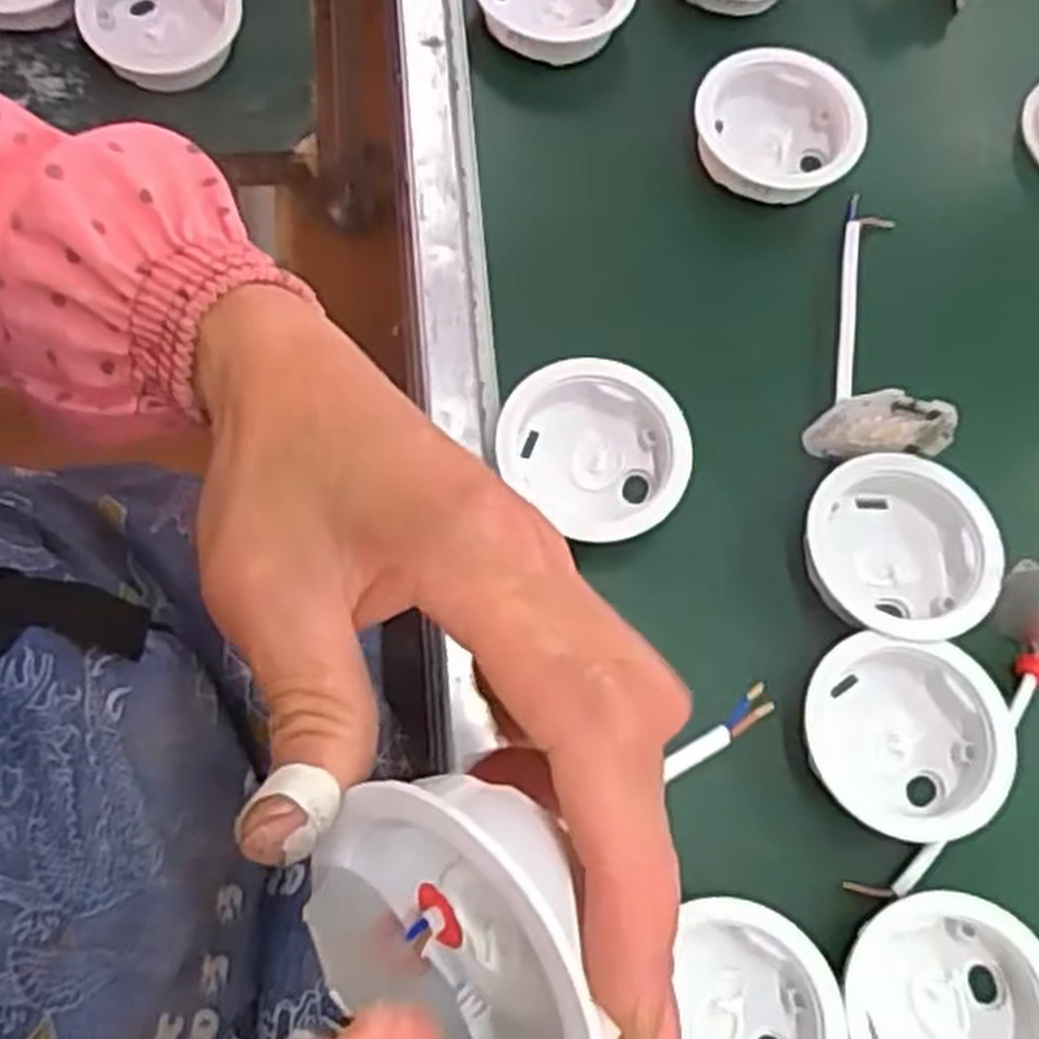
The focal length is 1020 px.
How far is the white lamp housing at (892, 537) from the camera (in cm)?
39.2
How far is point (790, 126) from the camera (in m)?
0.441
